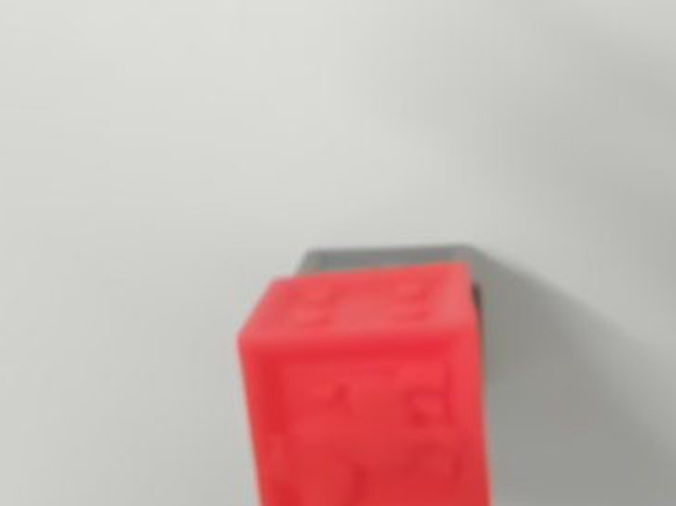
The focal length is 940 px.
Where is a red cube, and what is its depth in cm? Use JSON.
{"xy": [366, 407], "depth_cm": 21.4}
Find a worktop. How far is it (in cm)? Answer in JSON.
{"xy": [56, 129], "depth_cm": 30.1}
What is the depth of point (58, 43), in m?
0.293
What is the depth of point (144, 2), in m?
0.290
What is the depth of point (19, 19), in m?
0.291
